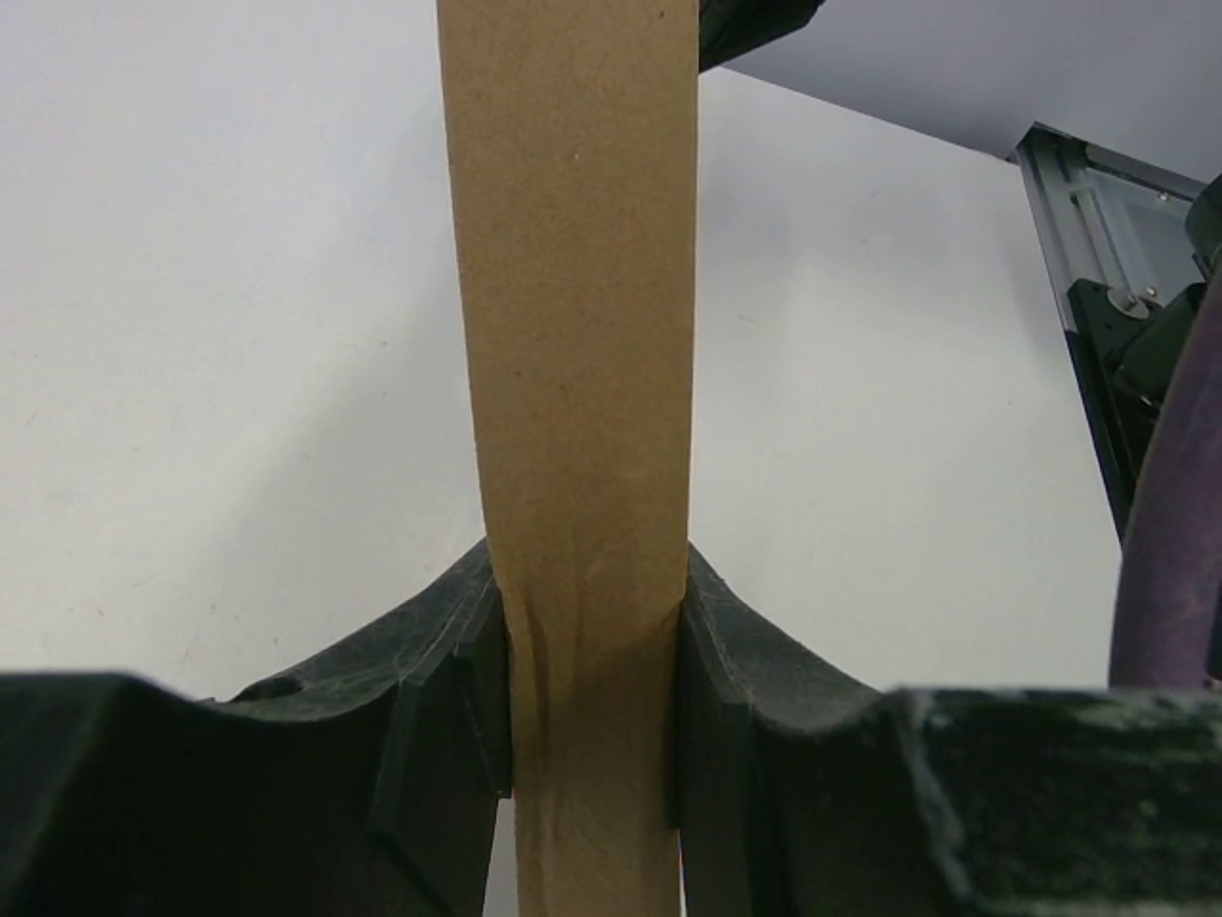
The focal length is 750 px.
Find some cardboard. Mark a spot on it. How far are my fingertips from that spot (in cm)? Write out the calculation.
Where the fingertips would meet: pixel (596, 547), depth: about 15.0 cm
Cardboard: pixel (569, 94), depth: about 8.5 cm
Forward = object depth - fingertip depth = 8.5 - 15.0 = -6.5 cm
Right of the fingertips: about -0.1 cm
Down from the fingertips: about -5.9 cm
Distance = sqrt(forward^2 + right^2 + down^2) = sqrt((-6.5)^2 + (-0.1)^2 + (-5.9)^2) = 8.8 cm
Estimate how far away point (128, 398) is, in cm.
30.3
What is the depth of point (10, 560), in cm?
25.5
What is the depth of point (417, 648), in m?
0.087
